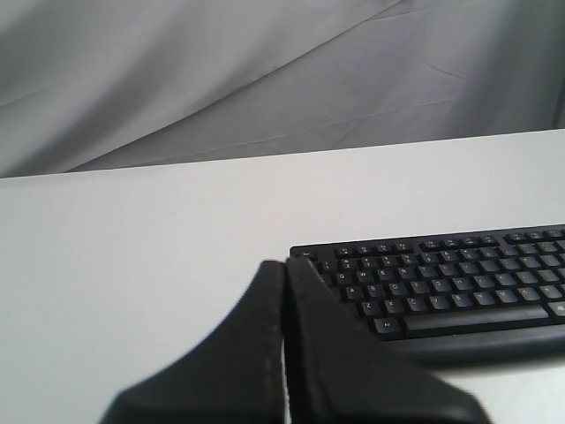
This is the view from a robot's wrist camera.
In this photo, does the spot at <290, 120> lie less than 50 inches from the point the shot was taken from? Reply YES or NO. -> YES
Estimate how far from the lens the spot at <290, 46> is. No need to be exact. -> 35 inches
Which of the spot at <247, 327> and the spot at <530, 229> is at the front, depth-wise? -> the spot at <247, 327>
